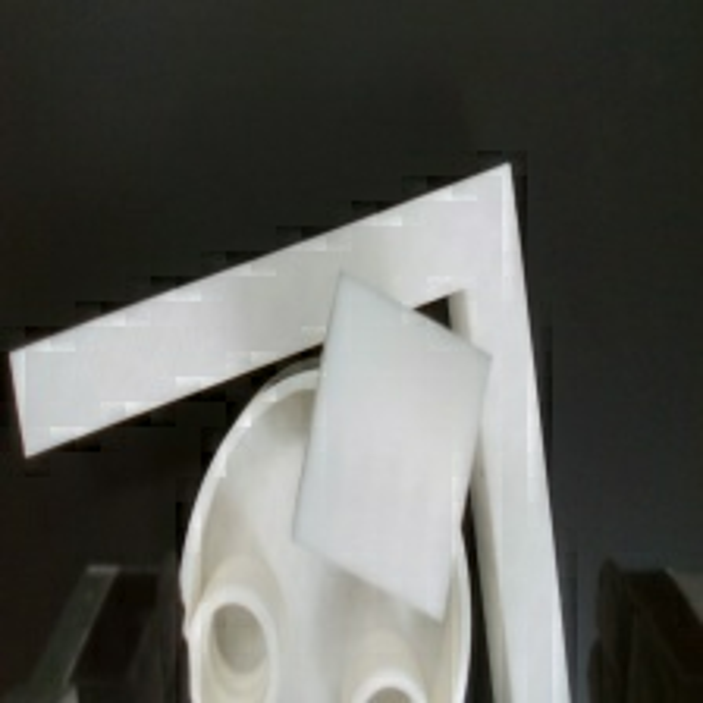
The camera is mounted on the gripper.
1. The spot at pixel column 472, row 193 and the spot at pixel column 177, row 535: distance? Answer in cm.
13.5 centimeters
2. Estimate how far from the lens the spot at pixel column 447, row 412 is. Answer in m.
0.112 meters
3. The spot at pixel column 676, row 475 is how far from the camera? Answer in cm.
20.5 centimeters
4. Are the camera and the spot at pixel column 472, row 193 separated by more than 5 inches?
yep
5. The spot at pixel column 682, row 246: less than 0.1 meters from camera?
nope
